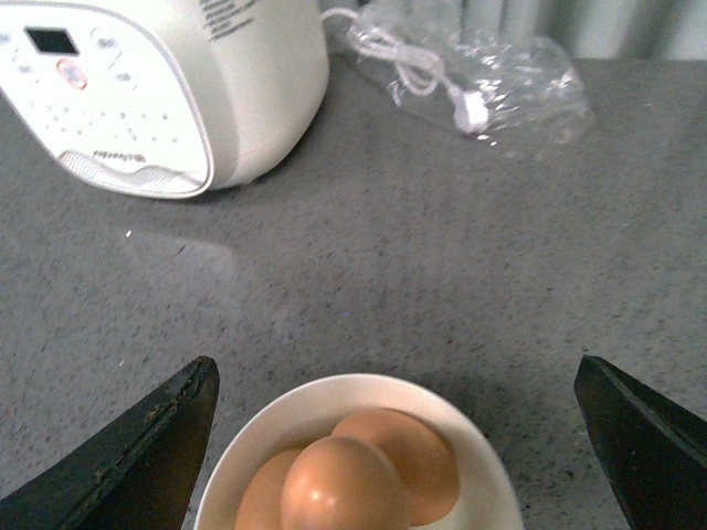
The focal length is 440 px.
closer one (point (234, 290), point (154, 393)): point (154, 393)
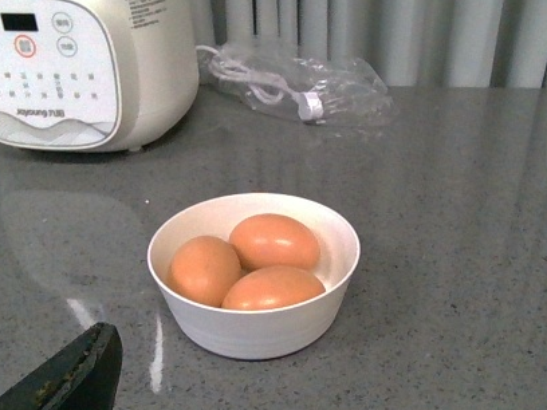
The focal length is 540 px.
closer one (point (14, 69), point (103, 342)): point (103, 342)
